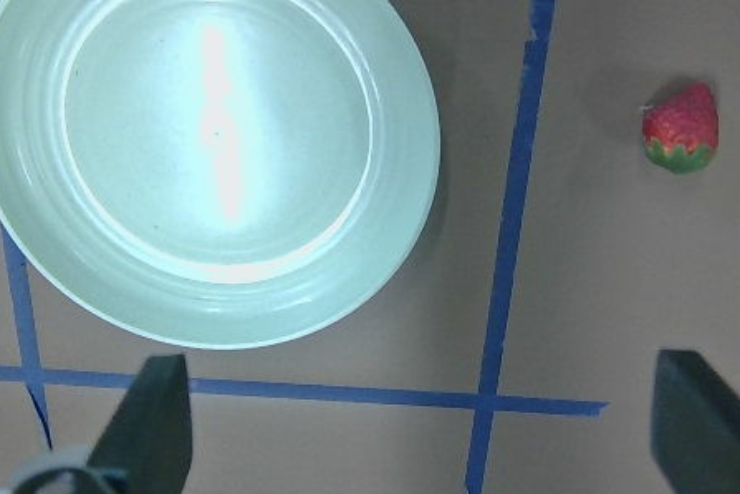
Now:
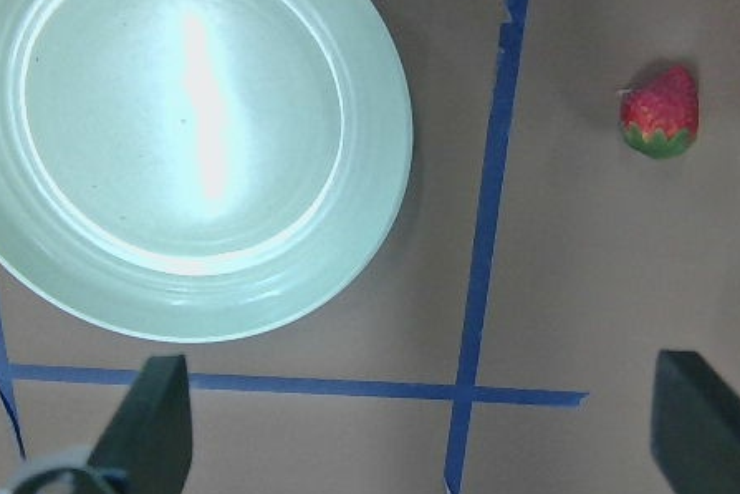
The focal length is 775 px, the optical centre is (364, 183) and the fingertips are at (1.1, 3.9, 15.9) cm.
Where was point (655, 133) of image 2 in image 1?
[676, 148]
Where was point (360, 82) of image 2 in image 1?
[388, 96]
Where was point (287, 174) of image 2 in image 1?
[315, 186]
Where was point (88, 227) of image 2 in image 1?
[122, 236]
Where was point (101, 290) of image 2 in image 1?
[134, 297]
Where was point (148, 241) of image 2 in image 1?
[180, 249]
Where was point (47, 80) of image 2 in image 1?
[86, 93]
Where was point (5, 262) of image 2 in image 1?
[42, 269]
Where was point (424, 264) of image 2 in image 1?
[448, 275]
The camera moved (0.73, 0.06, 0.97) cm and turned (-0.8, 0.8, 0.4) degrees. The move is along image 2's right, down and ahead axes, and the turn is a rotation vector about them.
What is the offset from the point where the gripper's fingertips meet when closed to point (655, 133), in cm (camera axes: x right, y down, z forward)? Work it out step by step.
Same point in image 1: (676, 148)
Lens distortion: small
Corrected for the turn = (676, 148) rotated by (0.8, -0.8, -0.4) degrees = (663, 135)
Parallax in x = 663 - 655 = 8 px, too small to triangulate
Depth ≈ 30.6 cm
Right of the camera = (x - centre x) × depth / focal length = (655 - 364) × 30.6 / 775 = 11.5 cm
Down from the camera = (y - centre y) × depth / focal length = (133 - 183) × 30.6 / 775 = -2.0 cm
From the fingertips = (right, down, depth) - fingertips = (11.5, -2.0, 30.6) - (1.1, 3.9, 15.9) = (10.4, -5.9, 14.7) cm
If I closed now, would that point be between the fingertips? no
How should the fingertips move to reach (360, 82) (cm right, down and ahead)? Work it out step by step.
Same point in image 1: (388, 96)
Lens distortion: small
Corrected for the turn = (388, 96) rotated by (0.8, -0.8, -0.4) degrees = (377, 85)
Parallax in x = 377 - 360 = 17 px
Pixels from centre = 377 - 364 = 13 px
Depth = (focal length × move right - pixels from centre × move ahead) / parallax = (775 × 0.73 - 13 × 0.97) / 17 = (565.75 - 12.61) / 17 = 553.14 / 17 = 32.5 cm
Right of the camera = (x - centre x) × depth / focal length = (360 - 364) × 32.5 / 775 = -0.2 cm
Down from the camera = (y - centre y) × depth / focal length = (82 - 183) × 32.5 / 775 = -4.2 cm
From the fingertips = (right, down, depth) - fingertips = (-0.2, -4.2, 32.5) - (1.1, 3.9, 15.9) = (-1.3, -8.1, 16.6) cm
If I closed now, would that point be between the fingertips? no
